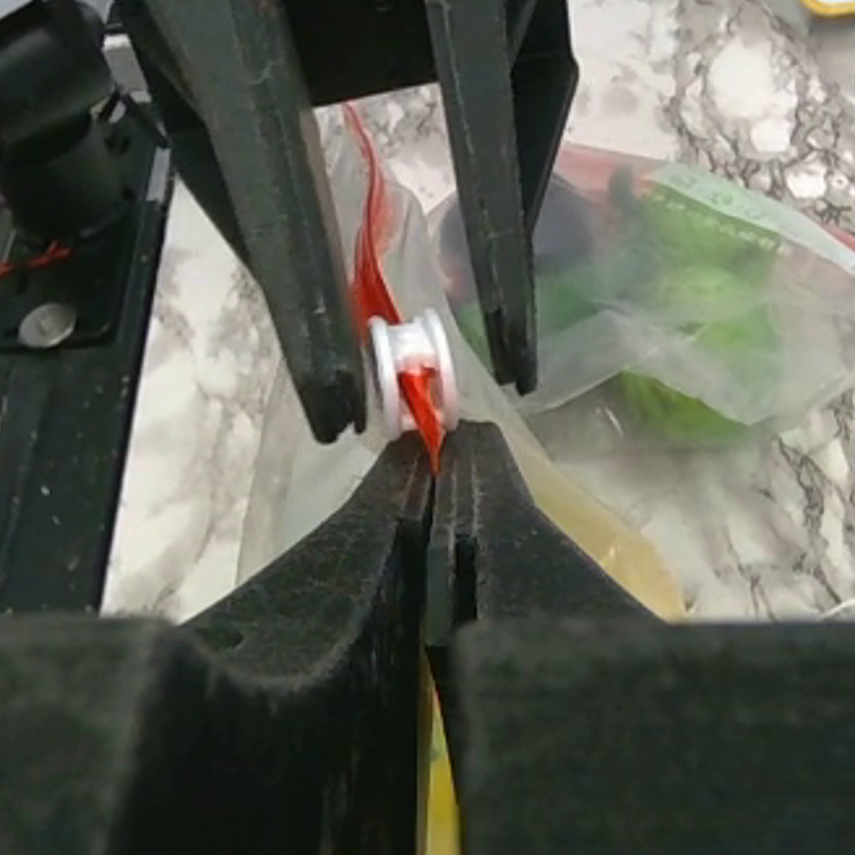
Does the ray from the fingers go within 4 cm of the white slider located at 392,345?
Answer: Yes.
